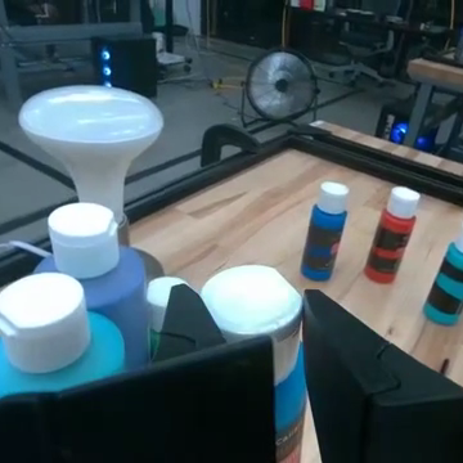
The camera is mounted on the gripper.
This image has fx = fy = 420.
Turn the picture upside down. Is the white-capped blue bottle at pixel (100,263) now to the left or right of the red bottle at pixel (398,223)?
right
To drag a cursor across this photo from the red bottle at pixel (398,223) to the white-capped blue bottle at pixel (100,263), which way would you move the mouse, right or left?
left
